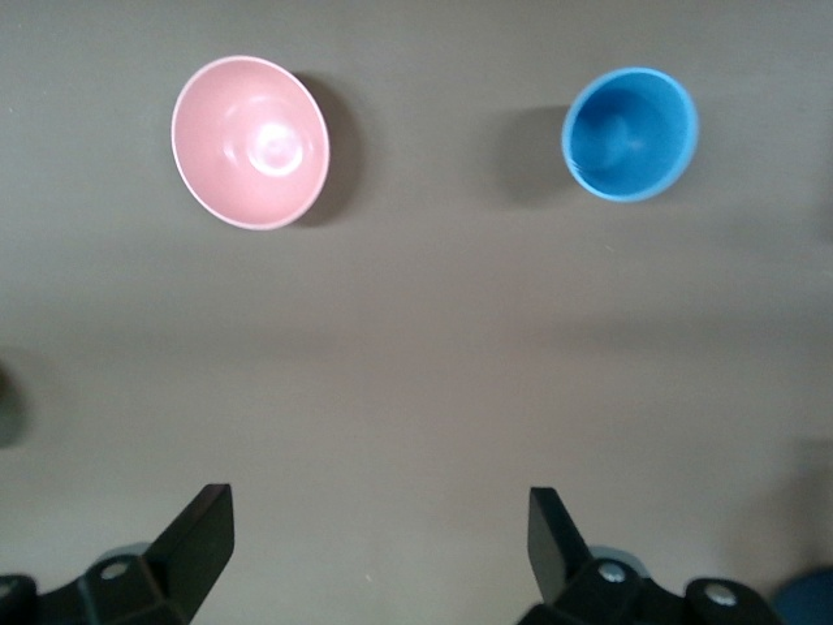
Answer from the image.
Question: The blue bowl @ x=629, y=136, left of the hand or right of it?
a: right
b: left
Answer: a

Question: Would the blue bowl @ x=629, y=136 remain out ahead of the end effector after it moves 10 cm forward?
a: No
b: Yes
Answer: b

Question: Where does the blue bowl @ x=629, y=136 lie vertically with respect to the gripper's line of approach, according to the wrist camera?
a: up 17.8 cm
b: down 17.8 cm
Answer: a

